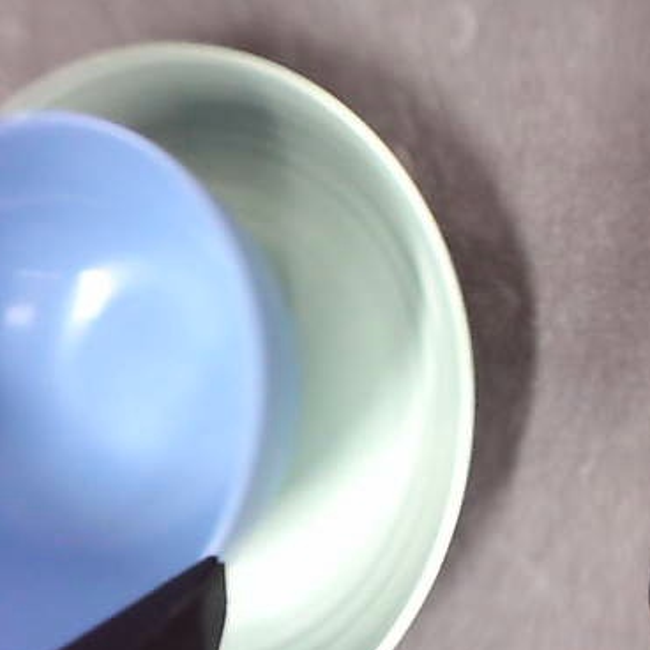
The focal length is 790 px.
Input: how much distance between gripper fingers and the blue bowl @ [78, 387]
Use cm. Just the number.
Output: 18.7
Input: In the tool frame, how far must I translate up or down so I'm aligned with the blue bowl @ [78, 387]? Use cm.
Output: down: 2.3
